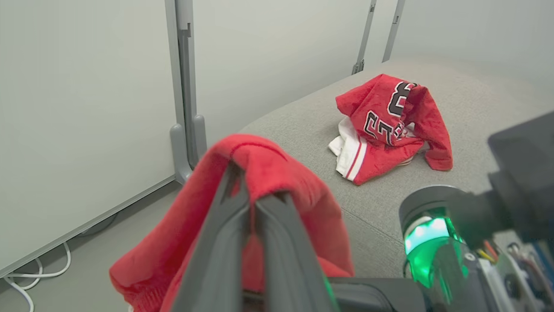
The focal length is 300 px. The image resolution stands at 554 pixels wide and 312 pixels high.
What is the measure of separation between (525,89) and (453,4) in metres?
0.476

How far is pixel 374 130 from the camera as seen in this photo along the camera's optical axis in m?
0.483

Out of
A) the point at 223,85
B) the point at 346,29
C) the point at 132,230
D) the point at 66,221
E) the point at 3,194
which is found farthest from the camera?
the point at 346,29

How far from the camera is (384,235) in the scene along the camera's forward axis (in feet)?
1.354

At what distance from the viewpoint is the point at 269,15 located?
91.2cm

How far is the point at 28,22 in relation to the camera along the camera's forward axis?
44.9 cm

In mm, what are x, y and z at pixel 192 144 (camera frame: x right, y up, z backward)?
(-257, 35, -892)

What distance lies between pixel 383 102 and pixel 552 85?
1.040 metres

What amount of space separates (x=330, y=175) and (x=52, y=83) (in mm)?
537

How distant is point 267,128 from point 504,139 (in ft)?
1.744

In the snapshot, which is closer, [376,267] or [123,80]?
[376,267]

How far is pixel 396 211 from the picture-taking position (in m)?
0.425

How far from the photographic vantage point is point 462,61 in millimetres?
1097

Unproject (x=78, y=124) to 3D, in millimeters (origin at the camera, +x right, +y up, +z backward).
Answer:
(-417, 65, -590)

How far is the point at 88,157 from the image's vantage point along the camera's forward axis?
0.637 meters

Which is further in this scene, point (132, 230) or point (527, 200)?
point (132, 230)

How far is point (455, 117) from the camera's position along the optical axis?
0.658 meters
